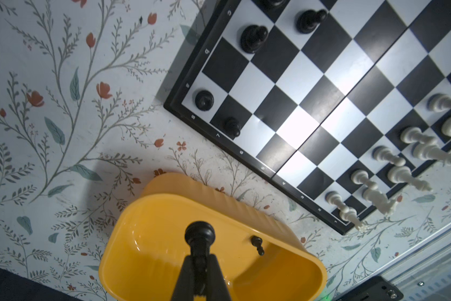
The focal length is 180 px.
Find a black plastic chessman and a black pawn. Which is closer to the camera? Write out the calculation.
Black plastic chessman: pixel (201, 277), depth ≈ 8.2 cm
Black pawn: pixel (255, 35), depth ≈ 14.3 cm
Depths: 8.2 < 14.3
Closer to the camera: black plastic chessman
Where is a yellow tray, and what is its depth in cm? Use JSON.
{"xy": [276, 282], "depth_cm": 26.2}
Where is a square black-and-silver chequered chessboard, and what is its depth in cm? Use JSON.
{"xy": [323, 98], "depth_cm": 17.7}
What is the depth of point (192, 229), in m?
0.102
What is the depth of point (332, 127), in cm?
18.8
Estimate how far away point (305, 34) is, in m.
0.154
